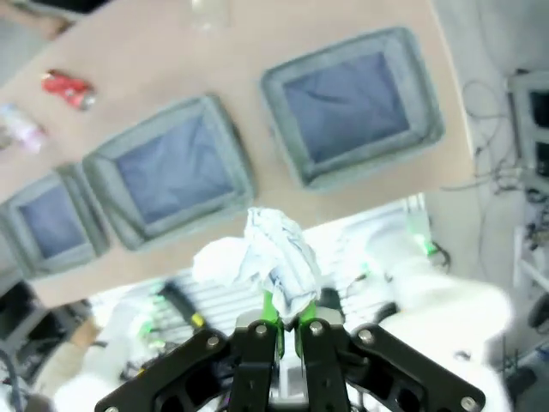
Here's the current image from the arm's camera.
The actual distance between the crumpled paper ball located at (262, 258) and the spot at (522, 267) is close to 221.1cm.
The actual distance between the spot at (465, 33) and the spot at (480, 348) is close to 155.8cm.
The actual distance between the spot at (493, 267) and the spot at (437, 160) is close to 158.6cm.
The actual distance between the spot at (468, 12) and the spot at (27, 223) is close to 206.6cm.
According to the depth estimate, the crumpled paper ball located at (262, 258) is 13.2cm from the camera.
